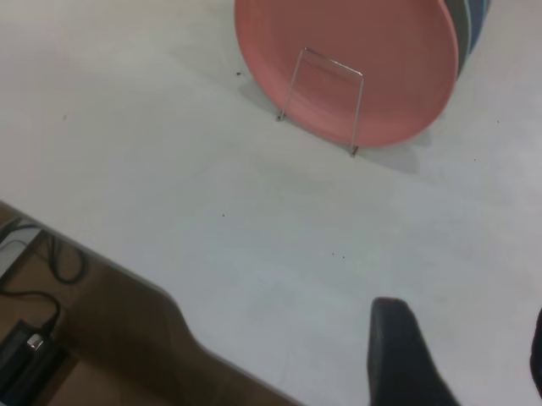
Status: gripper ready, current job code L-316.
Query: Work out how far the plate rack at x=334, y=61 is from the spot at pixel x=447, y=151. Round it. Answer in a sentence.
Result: Going straight from the plate rack at x=334, y=61 to the spot at pixel x=447, y=151 covers 15cm.
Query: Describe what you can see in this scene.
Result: A pinkish-red plate stands upright in a thin wire rack, with darker green and blue items behind it. They are on a pale surface, and dark gripper parts show at the lower right. Beyond the edge of the surface, at the lower left, are a black cable and a dark object against a brown background.
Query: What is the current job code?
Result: The current job code is L-316.
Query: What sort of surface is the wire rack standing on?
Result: A pale, flat tabletop.
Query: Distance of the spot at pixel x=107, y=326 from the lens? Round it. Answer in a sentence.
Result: By my estimate, the spot at pixel x=107, y=326 is 118cm from the camera.
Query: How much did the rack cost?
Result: The photo can't show that.
